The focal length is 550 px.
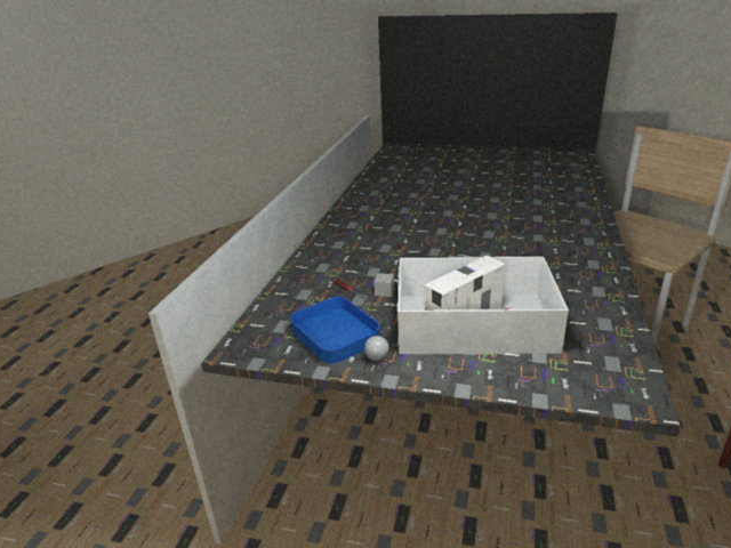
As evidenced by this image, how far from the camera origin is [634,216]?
2.460 meters

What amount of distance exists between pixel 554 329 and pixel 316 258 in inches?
31.46

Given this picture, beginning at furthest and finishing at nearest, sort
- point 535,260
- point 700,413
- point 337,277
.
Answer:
point 700,413
point 337,277
point 535,260

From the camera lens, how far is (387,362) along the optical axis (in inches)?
50.12

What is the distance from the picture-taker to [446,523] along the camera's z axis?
166.9 centimetres

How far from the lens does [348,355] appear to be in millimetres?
1292

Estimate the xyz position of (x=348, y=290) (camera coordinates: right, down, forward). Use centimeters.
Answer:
(-4.6, 4.7, 155.3)

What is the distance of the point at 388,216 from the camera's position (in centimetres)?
201.8

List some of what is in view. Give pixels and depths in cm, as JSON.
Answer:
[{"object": "ball", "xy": [376, 348], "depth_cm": 124.7}, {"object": "tray", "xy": [334, 329], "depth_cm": 139.7}, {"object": "box", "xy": [467, 288], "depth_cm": 129.5}, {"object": "cube", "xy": [384, 284], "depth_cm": 151.0}]

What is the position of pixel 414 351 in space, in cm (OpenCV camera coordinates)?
(11.5, 18.2, 129.1)

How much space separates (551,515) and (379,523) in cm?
52.8

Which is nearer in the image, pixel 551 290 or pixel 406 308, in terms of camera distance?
pixel 551 290

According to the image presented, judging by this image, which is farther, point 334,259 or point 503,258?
point 334,259

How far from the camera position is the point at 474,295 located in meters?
1.323

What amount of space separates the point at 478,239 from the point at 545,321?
63.2cm

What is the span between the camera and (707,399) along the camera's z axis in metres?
2.061

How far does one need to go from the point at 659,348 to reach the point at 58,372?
8.573ft

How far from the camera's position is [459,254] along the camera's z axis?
172.9 centimetres
